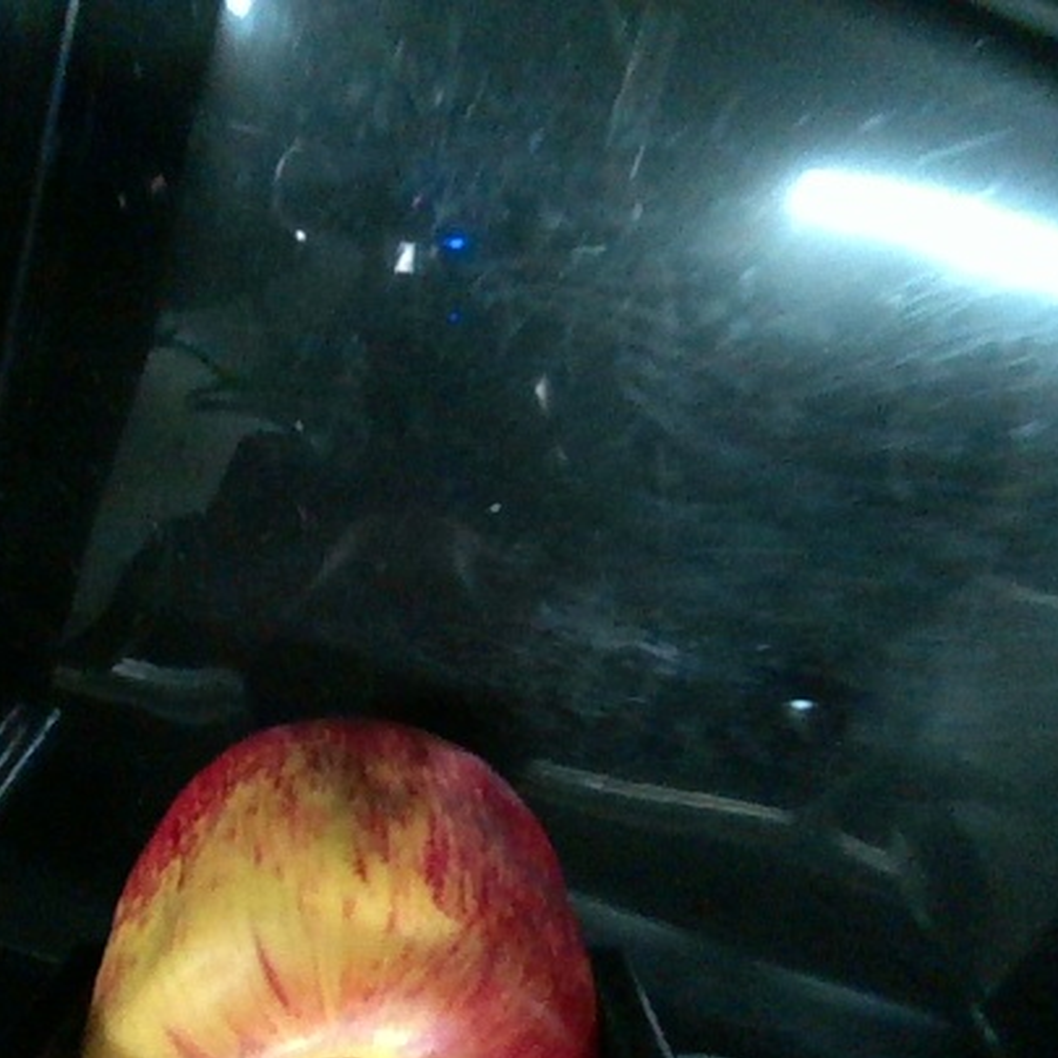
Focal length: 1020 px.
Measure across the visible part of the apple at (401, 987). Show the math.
True size ≈ 6.5 cm
Opposite edges: (95, 987), (594, 987)
Size in pixels = 594 - 95 = 499 px
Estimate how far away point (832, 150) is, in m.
0.142
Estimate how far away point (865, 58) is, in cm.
13.7
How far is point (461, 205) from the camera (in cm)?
14.9
